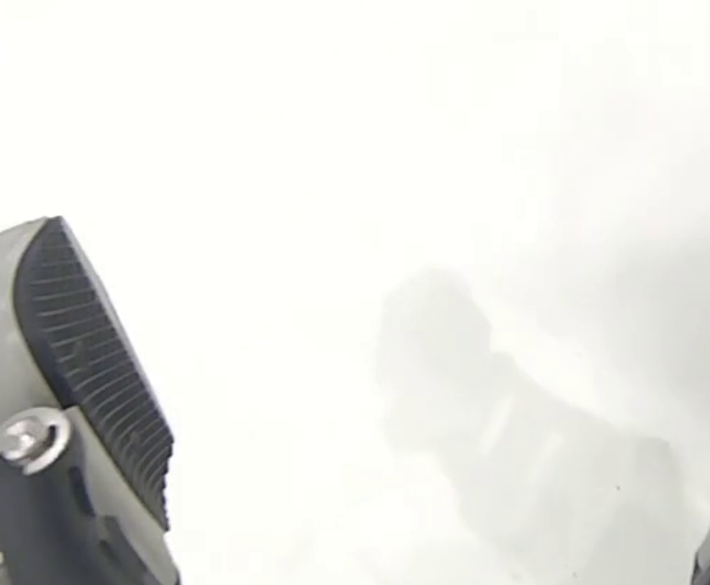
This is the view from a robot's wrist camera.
(1) Estimate how far from the lens point (410,303) is.
Solution: about 0.205 metres
(2) Estimate how far from the lens point (670,145) is.
Solution: about 0.167 metres
(3) Estimate how far from the lens point (8,338) is.
Solution: about 0.098 metres
(4) Estimate how far from the lens point (656,15) is.
Solution: about 0.169 metres
(5) Estimate how far from the lens point (421,376) is.
Solution: about 0.203 metres
(6) Estimate how far from the lens point (237,437) is.
Solution: about 0.236 metres
